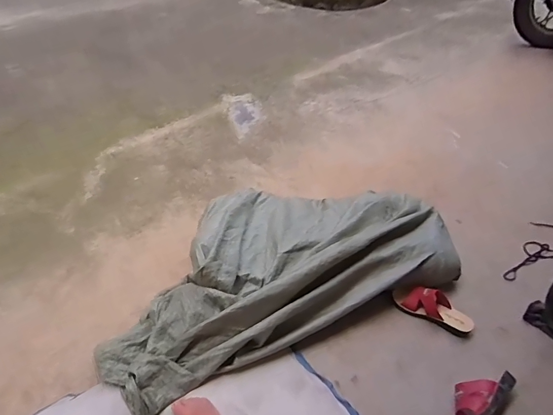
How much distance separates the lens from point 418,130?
184.3cm

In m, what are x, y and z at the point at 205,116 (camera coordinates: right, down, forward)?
(-0.388, -0.476, 2.136)

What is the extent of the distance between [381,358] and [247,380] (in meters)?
0.37

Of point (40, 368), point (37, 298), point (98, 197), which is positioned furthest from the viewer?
point (98, 197)

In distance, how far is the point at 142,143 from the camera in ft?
6.24

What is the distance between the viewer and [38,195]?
150.1 centimetres

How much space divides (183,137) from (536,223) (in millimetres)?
1552

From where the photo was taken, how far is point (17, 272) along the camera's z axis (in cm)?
117.0

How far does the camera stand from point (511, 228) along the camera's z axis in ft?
4.96

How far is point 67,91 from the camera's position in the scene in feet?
7.50

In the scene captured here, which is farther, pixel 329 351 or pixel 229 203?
pixel 229 203

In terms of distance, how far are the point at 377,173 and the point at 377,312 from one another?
31.29 inches

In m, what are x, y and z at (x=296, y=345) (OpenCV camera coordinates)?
(0.055, 0.386, 1.042)

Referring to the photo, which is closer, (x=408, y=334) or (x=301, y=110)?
(x=408, y=334)

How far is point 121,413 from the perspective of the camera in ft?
2.88

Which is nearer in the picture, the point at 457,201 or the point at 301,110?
the point at 457,201

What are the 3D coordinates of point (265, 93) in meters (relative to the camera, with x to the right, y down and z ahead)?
(-0.071, -0.675, 2.442)

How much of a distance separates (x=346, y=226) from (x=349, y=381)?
0.46m

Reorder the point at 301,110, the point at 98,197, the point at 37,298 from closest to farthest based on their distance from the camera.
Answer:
the point at 37,298
the point at 98,197
the point at 301,110

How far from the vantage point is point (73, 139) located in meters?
1.92

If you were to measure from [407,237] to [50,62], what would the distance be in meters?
2.42

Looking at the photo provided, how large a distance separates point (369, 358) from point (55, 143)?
1.72 m

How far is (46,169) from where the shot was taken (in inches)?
66.03
